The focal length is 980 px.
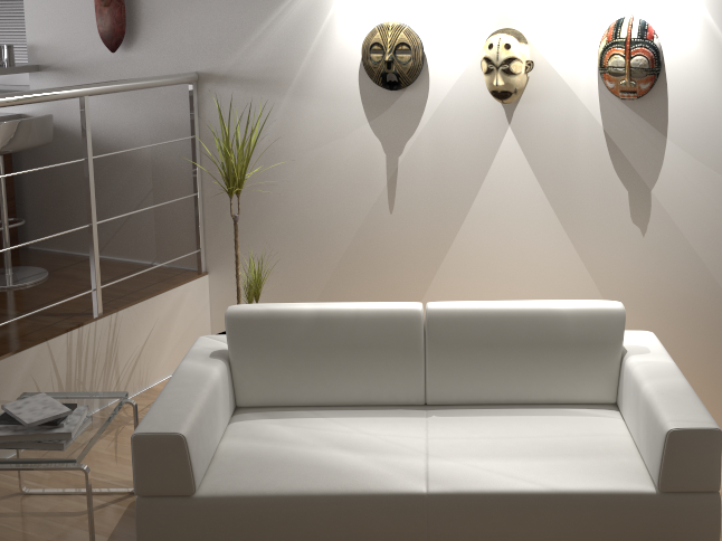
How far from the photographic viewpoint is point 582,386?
11.7 feet

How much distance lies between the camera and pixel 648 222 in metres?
4.03

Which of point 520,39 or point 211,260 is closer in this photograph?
point 520,39

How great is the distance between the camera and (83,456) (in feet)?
11.0

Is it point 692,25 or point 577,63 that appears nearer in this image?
point 692,25

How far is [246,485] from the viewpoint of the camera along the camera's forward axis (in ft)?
10.2

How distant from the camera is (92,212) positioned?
4.45m

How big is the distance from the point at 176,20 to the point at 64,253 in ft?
5.16

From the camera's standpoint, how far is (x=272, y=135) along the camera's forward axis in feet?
15.8

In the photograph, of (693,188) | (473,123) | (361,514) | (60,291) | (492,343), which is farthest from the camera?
(60,291)

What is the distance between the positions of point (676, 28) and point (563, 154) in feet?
2.33

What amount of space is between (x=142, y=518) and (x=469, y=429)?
42.7 inches

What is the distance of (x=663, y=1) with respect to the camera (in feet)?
12.4

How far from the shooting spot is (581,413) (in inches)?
138

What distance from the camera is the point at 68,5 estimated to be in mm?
5249

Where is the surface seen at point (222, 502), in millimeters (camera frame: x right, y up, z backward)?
(-412, -689, -3086)

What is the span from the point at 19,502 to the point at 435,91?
236 centimetres

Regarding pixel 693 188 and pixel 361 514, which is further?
pixel 693 188

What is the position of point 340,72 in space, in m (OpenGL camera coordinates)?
(-0.10, 0.93, -4.55)

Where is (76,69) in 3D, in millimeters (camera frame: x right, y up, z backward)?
(-1552, 1096, -5332)

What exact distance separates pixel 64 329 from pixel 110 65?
1570 millimetres

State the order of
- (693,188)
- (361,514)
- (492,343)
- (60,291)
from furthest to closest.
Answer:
(60,291) > (693,188) > (492,343) > (361,514)

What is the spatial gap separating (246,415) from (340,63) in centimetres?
178
